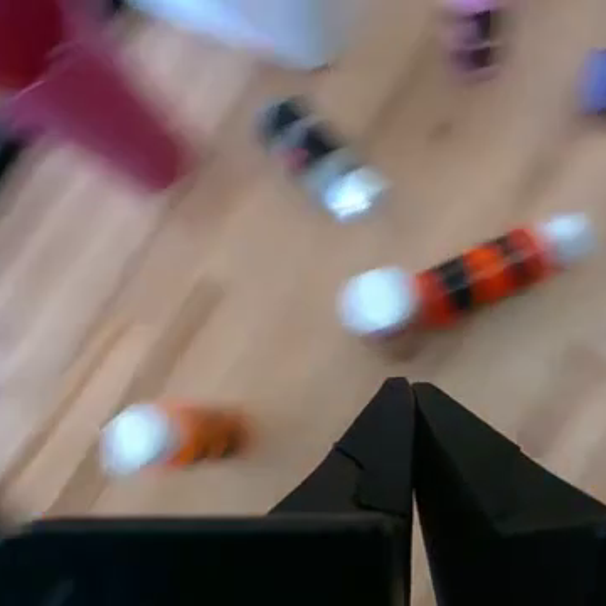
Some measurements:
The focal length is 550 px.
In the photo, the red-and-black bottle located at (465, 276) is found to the right of the gripper.
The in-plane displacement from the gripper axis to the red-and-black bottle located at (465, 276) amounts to 1.8 inches to the right and 1.2 inches down.
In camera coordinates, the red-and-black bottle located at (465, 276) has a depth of 11.7 inches.
